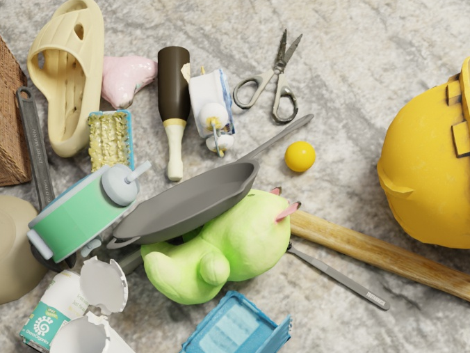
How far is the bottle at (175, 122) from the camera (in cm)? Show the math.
Opposite edges: (172, 45), (175, 181)
Physical span across the line of sight ≈ 18.6 cm
Span in pixels = √((175 − 172)² + (181 − 45)²) = 136 px
Focal length ≈ 640 px
Depth = focal length × physical span / span in pixels = 640 × 18.6 / 136 = 87.5 cm
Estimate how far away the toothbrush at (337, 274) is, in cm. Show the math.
Opposite edges: (287, 246), (389, 308)
Physical span across the line of sight ≈ 14.7 cm
Span in pixels = √((389 − 287)² + (308 − 246)²) = 119 px
Depth = focal length × physical span / span in pixels = 640 × 14.7 / 119 = 79.1 cm
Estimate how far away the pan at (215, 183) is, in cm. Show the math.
Opposite edges: (117, 226), (310, 121)
Physical span across the line of sight ≈ 27.4 cm
Span in pixels = √((310 − 117)² + (226 − 121)²) = 220 px
Depth = focal length × physical span / span in pixels = 640 × 27.4 / 220 = 79.7 cm
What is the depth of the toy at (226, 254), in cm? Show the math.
Opposite edges: (152, 283), (293, 211)
Physical span across the line of sight ≈ 19.0 cm
Span in pixels = √((293 − 152)² + (283 − 211)²) = 158 px
Depth = focal length × physical span / span in pixels = 640 × 19.0 / 158 = 77.0 cm
